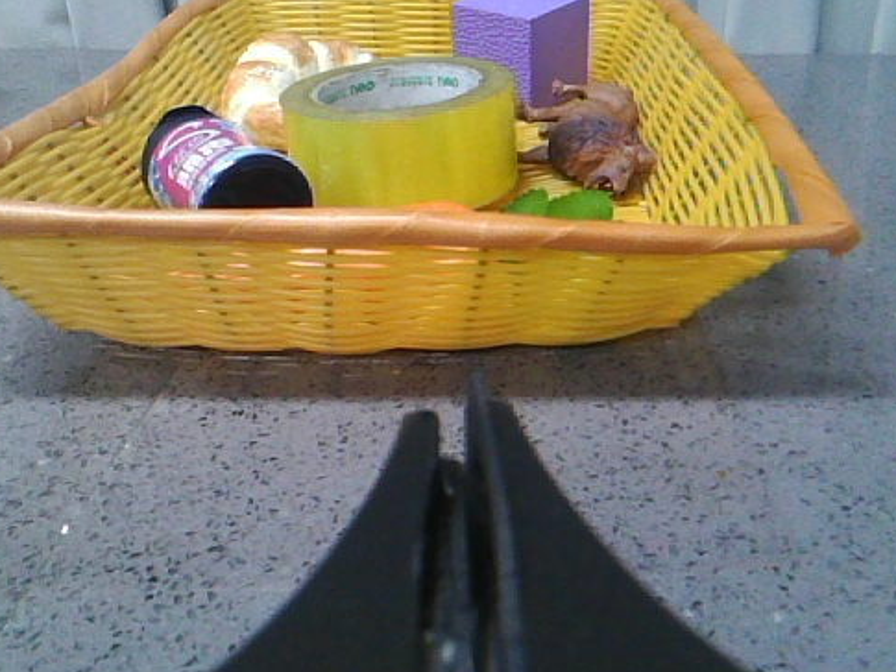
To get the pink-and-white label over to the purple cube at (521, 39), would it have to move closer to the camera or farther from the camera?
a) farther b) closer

a)

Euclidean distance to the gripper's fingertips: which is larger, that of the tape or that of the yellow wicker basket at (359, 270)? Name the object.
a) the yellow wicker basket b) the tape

b)

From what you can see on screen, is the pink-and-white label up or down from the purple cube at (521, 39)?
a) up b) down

b)

